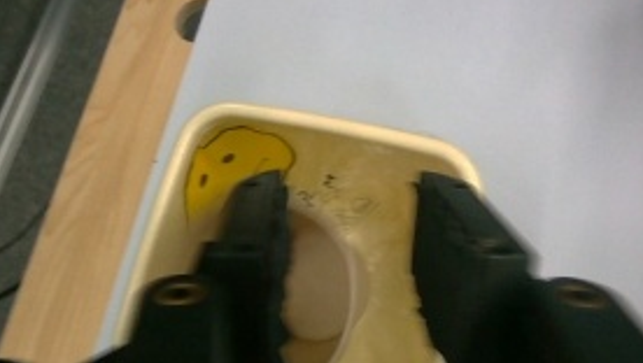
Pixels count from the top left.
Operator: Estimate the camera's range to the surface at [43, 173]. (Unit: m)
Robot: 1.19 metres
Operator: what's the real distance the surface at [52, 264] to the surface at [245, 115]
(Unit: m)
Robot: 0.28 metres
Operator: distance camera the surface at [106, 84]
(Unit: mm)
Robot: 486 millimetres
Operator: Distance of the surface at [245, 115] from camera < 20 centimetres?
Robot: no
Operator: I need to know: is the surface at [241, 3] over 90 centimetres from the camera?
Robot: no
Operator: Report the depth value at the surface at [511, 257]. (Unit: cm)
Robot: 8 centimetres
